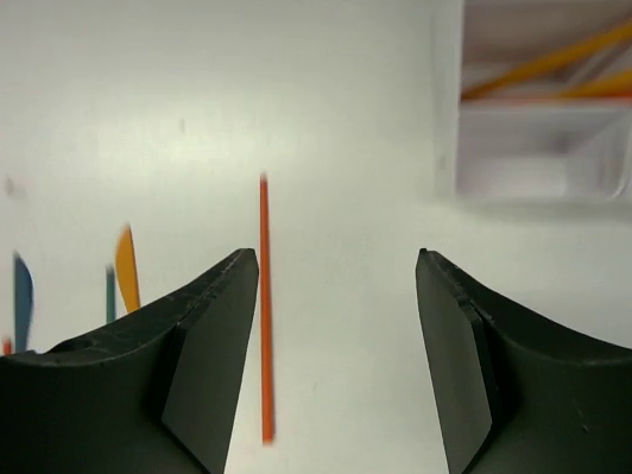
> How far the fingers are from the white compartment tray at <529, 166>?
The white compartment tray at <529, 166> lies roughly 0.22 meters from the fingertips.
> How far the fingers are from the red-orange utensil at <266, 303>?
The red-orange utensil at <266, 303> lies roughly 0.20 meters from the fingertips.
